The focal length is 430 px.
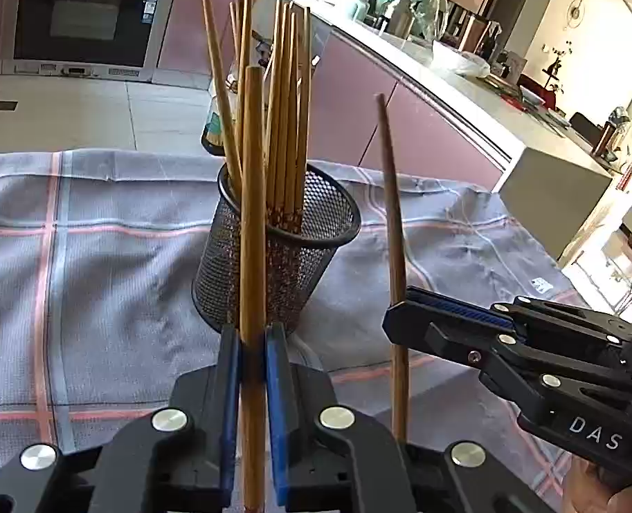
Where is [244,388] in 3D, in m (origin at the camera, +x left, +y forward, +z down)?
(0.019, 0.112, 0.036)

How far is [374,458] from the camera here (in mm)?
71

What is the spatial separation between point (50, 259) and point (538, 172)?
0.882m

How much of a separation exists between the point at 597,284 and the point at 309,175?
4.423 meters

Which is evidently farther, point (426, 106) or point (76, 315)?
point (426, 106)

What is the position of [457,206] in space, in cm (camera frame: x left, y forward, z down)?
(-19.2, 54.8, -6.4)

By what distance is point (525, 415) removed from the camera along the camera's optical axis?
0.122 meters

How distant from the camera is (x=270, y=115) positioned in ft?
0.863

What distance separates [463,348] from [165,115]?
82.43 inches

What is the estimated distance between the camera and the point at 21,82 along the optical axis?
167.4 cm

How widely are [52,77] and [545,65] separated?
4.750 m

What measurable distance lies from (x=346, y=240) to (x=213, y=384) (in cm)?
15.6

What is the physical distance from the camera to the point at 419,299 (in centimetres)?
17.1

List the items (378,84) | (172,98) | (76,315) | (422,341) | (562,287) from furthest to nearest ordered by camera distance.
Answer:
(172,98)
(378,84)
(562,287)
(76,315)
(422,341)

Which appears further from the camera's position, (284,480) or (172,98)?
(172,98)

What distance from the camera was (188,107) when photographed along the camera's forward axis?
2083 mm

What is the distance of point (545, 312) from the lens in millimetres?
183

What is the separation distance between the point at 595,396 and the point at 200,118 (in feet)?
7.102

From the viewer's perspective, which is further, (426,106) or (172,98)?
(172,98)

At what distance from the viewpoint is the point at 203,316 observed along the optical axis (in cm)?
27.5

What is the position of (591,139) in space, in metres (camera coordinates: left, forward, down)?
(-1.963, 2.441, -0.756)

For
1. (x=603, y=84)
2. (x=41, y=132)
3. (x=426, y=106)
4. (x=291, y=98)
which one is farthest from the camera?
(x=603, y=84)

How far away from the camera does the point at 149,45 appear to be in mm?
1985
